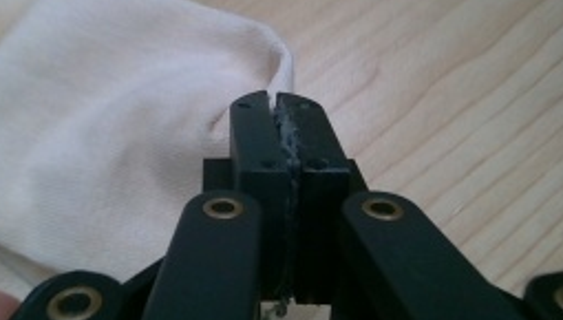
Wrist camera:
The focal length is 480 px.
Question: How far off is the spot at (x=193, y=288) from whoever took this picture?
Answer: ~5.9 cm

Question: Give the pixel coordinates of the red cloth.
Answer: not in the image

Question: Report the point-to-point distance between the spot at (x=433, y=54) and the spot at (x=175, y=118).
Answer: ~9.6 cm

